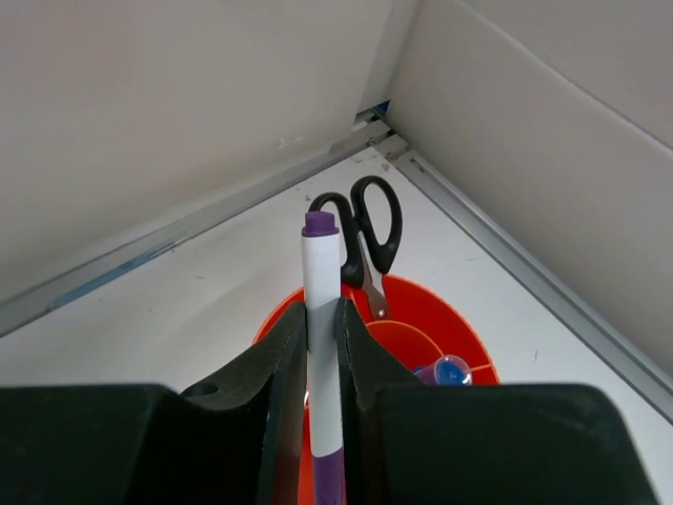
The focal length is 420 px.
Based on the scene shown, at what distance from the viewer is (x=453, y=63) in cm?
43.1

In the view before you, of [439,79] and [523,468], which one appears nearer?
[523,468]

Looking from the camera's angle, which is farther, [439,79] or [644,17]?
[439,79]

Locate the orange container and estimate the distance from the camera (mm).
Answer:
[426, 300], 270 mm

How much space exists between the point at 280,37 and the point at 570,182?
0.979ft

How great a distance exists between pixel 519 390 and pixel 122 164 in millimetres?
322

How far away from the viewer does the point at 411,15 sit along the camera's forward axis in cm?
42.3

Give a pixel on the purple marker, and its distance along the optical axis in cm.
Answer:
(320, 264), 14.1 cm

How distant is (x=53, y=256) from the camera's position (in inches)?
12.26

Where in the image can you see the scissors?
[370, 224]

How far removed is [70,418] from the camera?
32mm

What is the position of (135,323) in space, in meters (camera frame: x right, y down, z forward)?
(-0.154, 0.051, 0.312)

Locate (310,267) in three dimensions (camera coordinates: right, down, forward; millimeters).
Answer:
(-10, 4, 143)

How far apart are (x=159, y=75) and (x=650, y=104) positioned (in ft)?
1.199

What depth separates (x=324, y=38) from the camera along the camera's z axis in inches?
13.51

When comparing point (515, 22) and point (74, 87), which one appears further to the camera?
point (515, 22)

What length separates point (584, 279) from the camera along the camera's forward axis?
435 millimetres

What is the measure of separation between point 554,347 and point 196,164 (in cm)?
35.7

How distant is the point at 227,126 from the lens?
0.340m

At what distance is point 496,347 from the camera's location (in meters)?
0.366
